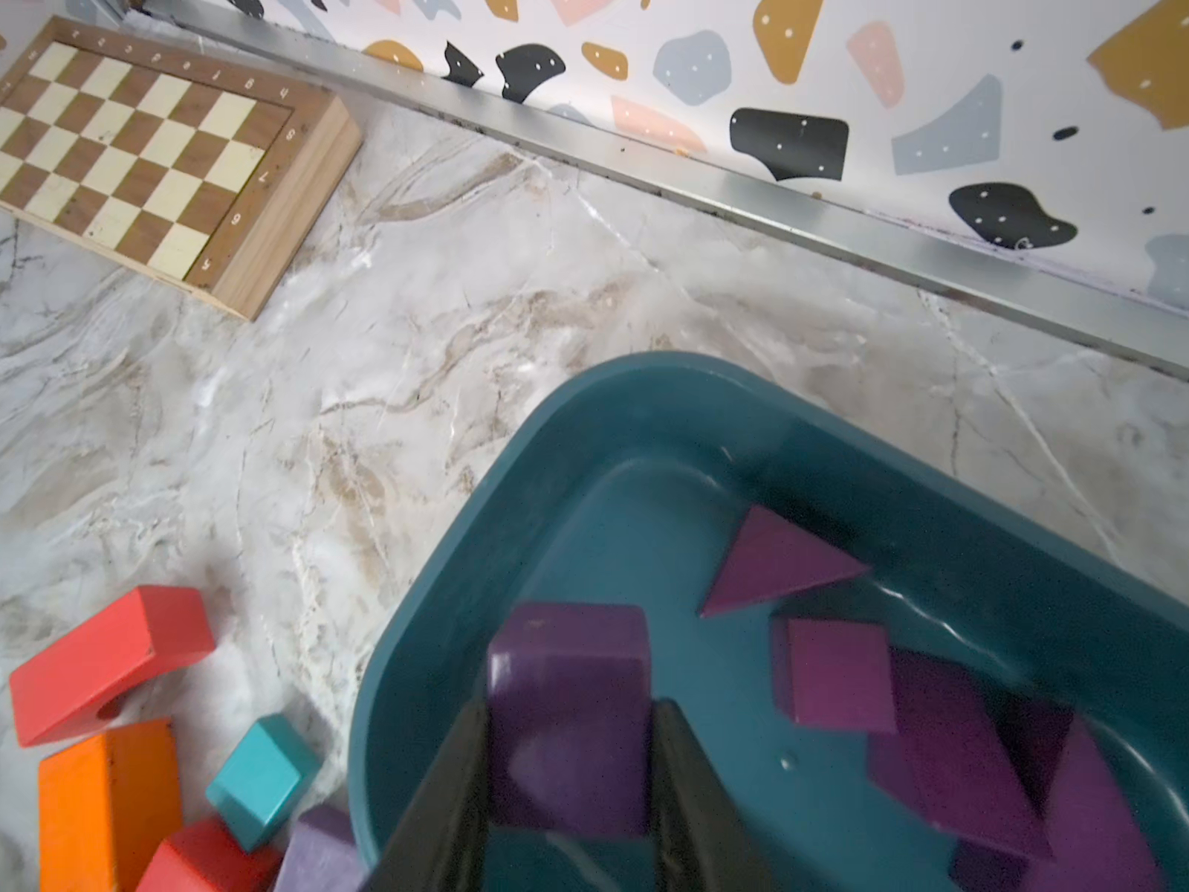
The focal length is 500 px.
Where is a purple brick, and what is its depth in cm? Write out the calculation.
Position in the image: (565, 694)
Opposite edges: (486, 719), (650, 723)
Apparent size = sqrt((650 - 486)^2 + (723 - 719)^2) = 164 px
True size: about 2.9 cm
Distance = focal length * true size / apparent size = 500 * 2.9 / 164 = 8.8 cm
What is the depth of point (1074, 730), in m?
0.141
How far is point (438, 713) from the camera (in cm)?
16.8
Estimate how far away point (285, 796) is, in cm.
18.5
